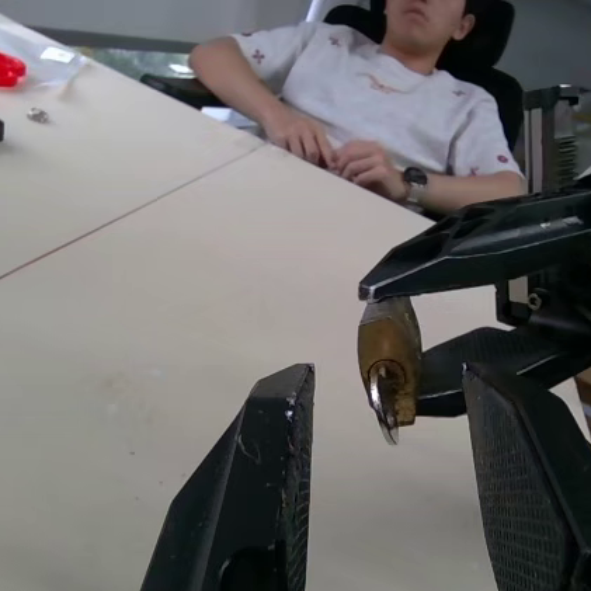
Is the padlock at pixel (x=389, y=360) more than 0.027 metres in width?
Answer:
no
Compute the real length of the padlock at pixel (x=389, y=360).
Answer:
about 0.027 metres
In terms of depth, which comes first from the camera: the seated person at pixel (x=371, y=97) or the padlock at pixel (x=389, y=360)?
Answer:
the padlock
